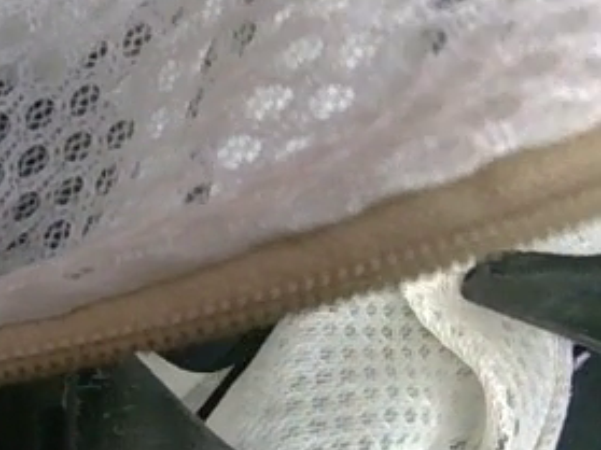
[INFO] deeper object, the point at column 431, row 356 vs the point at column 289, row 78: the point at column 431, row 356
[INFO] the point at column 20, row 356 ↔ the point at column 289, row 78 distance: 32 millimeters
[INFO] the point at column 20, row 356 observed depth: 75 millimeters
